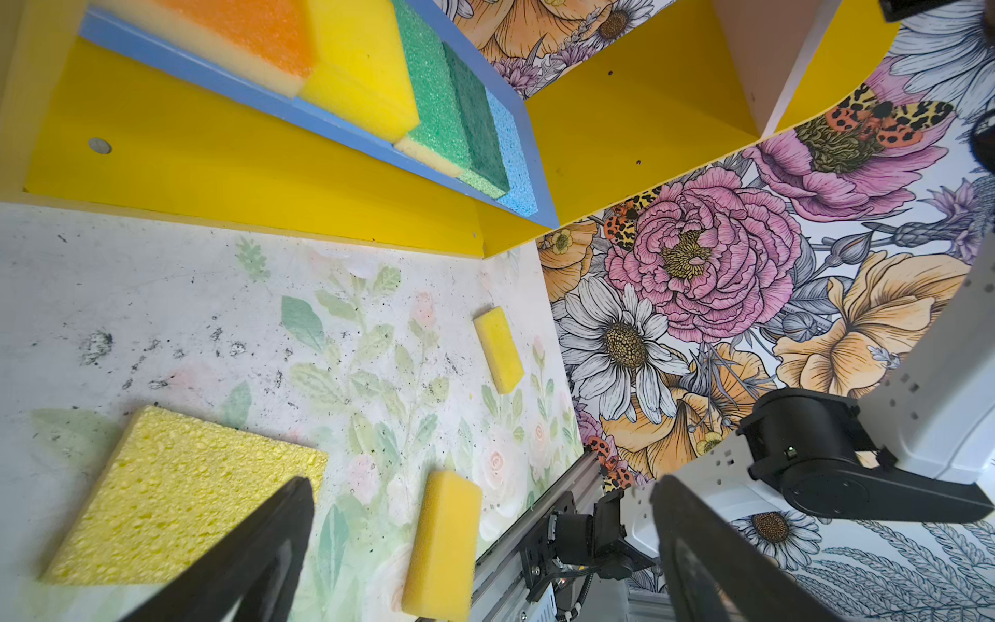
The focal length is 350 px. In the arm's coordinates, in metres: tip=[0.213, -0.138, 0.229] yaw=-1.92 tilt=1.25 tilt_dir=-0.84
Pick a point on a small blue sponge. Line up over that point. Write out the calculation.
Small blue sponge: at (520, 199)
Where the gripper would land: (180, 513)
Offset right in the picture ≈ 0.156 m
Offset up in the picture ≈ 0.269 m
Picture right, in the arm's axes = (cos(yaw), sin(yaw)) = (cos(-1.92), sin(-1.92)) = (-0.342, -0.940)
Picture up, in the arm's axes = (-sin(yaw), cos(yaw)) = (0.940, -0.342)
Move = offset right * picture right + offset up * picture up = 0.156 * (-0.342, -0.940) + 0.269 * (0.940, -0.342) = (0.200, -0.239) m
Target = tip + move = (0.213, -0.138) + (0.200, -0.239) = (0.413, -0.377) m
Distance to move = sqrt(0.200^2 + (-0.239)^2) = 0.312 m
Lined up to begin with (within 0.02 m)? 0.312 >= 0.02, so no
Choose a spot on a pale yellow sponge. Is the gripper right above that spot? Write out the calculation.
Pale yellow sponge: at (188, 476)
Where the gripper would land: (180, 513)
Offset right in the picture ≈ -0.003 m
Offset up in the picture ≈ 0.018 m
Picture right, in the arm's axes = (cos(yaw), sin(yaw)) = (cos(-1.92), sin(-1.92)) = (-0.342, -0.940)
Picture up, in the arm's axes = (-sin(yaw), cos(yaw)) = (0.940, -0.342)
Move = offset right * picture right + offset up * picture up = -0.003 * (-0.342, -0.940) + 0.018 * (0.940, -0.342) = (0.018, -0.003) m
Target = tip + move = (0.213, -0.138) + (0.018, -0.003) = (0.231, -0.141) m
Distance to move = sqrt(0.018^2 + (-0.003)^2) = 0.018 m
Lined up (within 0.02 m)? 0.018 < 0.02, so yes
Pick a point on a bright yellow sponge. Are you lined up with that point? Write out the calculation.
Bright yellow sponge: at (357, 85)
Where the gripper would land: (180, 513)
Offset right in the picture ≈ -0.039 m (measured in the arm's xy plane; from this camera angle, the point appears right of the landing spot)
Offset up in the picture ≈ 0.180 m
Picture right, in the arm's axes = (cos(yaw), sin(yaw)) = (cos(-1.92), sin(-1.92)) = (-0.342, -0.940)
Picture up, in the arm's axes = (-sin(yaw), cos(yaw)) = (0.940, -0.342)
Move = offset right * picture right + offset up * picture up = -0.039 * (-0.342, -0.940) + 0.180 * (0.940, -0.342) = (0.183, -0.025) m
Target = tip + move = (0.213, -0.138) + (0.183, -0.025) = (0.396, -0.163) m
Distance to move = sqrt(0.183^2 + (-0.025)^2) = 0.185 m
Lined up (within 0.02 m)? 0.185 >= 0.02, so no
